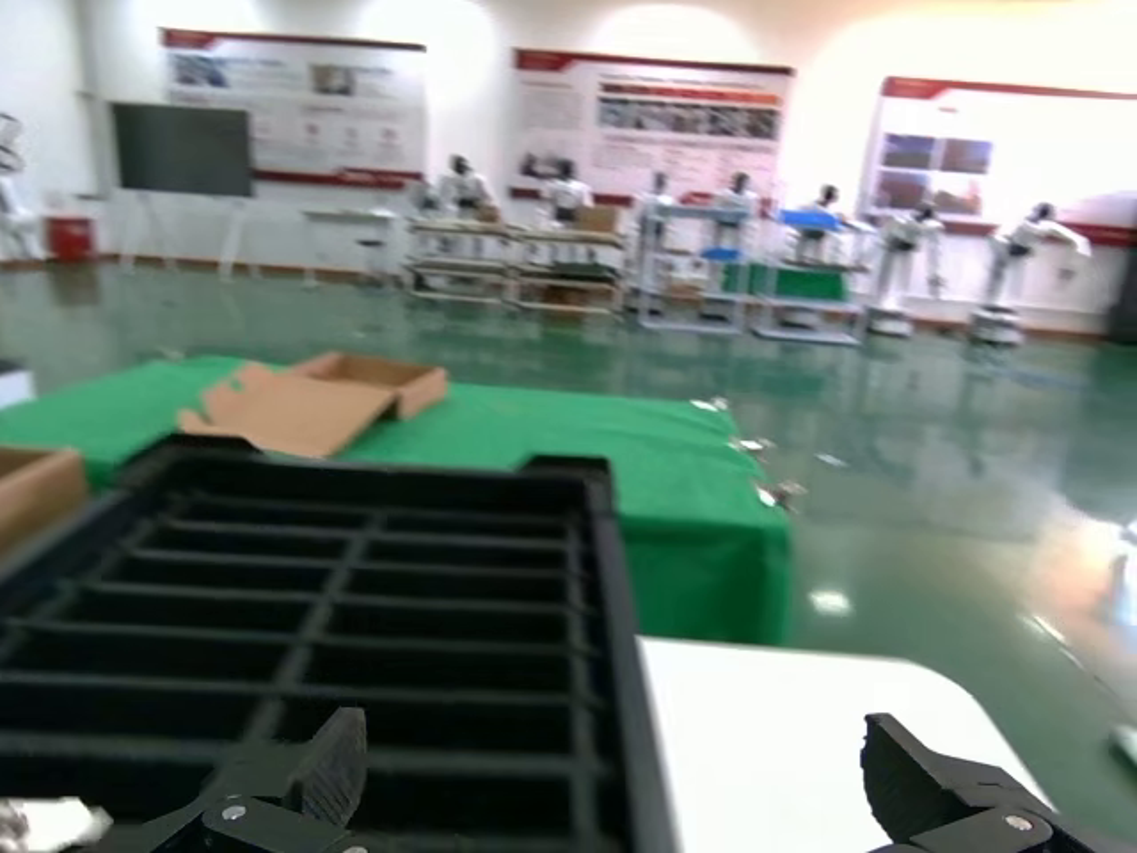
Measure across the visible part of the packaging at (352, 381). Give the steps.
Real size ≈ 28.4 cm
Opposite edges: (290, 371), (444, 397)
Apparent size = √((444 - 290)² + (397 - 371)²) = 156 px
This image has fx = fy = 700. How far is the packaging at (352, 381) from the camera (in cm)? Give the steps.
Depth = focal length × real size / apparent size = 700 × 28.4 / 156 = 127.4 cm
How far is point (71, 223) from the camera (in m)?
6.69
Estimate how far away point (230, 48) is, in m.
6.62
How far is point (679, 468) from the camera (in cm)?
107.6
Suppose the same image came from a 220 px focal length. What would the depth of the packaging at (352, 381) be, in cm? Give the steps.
Depth = focal length × real size / apparent size = 220 × 28.4 / 156 = 40.1 cm
